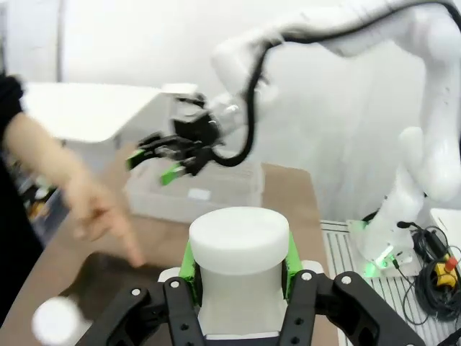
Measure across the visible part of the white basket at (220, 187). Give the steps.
True size ~ 29.7 cm
Edges: (124, 190), (262, 191)
Apparent size = sqrt((262 - 124)**2 + (191 - 190)**2) = 138 px
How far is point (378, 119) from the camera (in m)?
1.455
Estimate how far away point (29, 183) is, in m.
1.511
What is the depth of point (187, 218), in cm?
54.7
